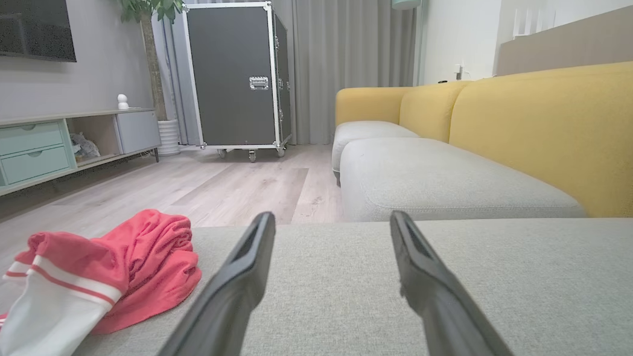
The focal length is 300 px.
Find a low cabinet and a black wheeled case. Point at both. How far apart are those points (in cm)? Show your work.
Low cabinet: at (28, 147), depth: about 155.2 cm
Black wheeled case: at (237, 76), depth: about 248.6 cm
Gap across the image: about 115.2 cm
Depth gap = 248.6 - 155.2 = 93.4 cm
Straight-line distance = sqrt(gap across the image^2 + depth gap^2) = sqrt(115.2^2 + 93.4^2) = 148.3 cm
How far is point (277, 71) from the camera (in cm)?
256.7
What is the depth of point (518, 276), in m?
0.331
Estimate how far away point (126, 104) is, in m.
2.568
